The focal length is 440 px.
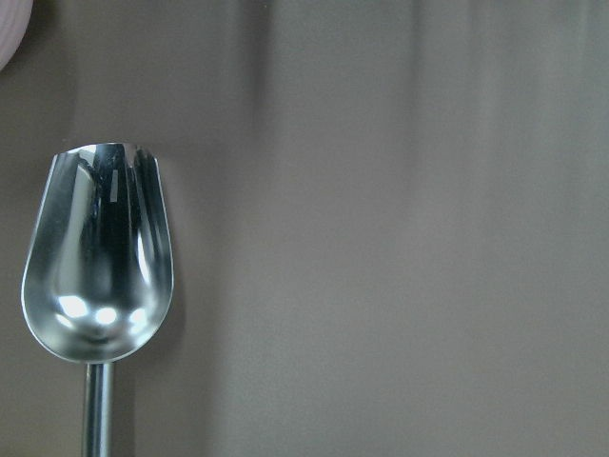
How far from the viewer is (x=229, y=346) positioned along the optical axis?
13.10 inches

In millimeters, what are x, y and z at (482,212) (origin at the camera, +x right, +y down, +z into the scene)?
(133, -11, 331)

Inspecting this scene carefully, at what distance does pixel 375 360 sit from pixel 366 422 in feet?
0.162

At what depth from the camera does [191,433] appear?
0.336m

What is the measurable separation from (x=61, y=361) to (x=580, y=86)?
438 millimetres

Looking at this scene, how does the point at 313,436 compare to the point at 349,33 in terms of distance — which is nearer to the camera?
the point at 349,33

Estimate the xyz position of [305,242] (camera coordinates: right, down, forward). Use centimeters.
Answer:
(0.0, 1.1, 32.9)

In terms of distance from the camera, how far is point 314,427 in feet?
1.113

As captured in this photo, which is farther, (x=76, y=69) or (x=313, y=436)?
(x=313, y=436)

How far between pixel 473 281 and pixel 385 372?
0.097 meters

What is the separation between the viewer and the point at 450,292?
0.335 m

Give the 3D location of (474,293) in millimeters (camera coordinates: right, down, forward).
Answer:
(129, 51, 336)

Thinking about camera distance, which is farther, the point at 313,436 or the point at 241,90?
the point at 313,436

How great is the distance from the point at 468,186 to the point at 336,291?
12.7 cm

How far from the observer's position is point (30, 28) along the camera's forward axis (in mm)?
311

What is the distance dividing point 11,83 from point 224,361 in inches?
9.98

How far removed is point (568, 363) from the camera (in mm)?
342

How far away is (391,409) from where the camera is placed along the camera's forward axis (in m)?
0.340

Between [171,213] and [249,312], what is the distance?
0.307 ft

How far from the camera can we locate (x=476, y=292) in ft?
1.102

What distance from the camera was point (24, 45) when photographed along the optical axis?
31.2 centimetres
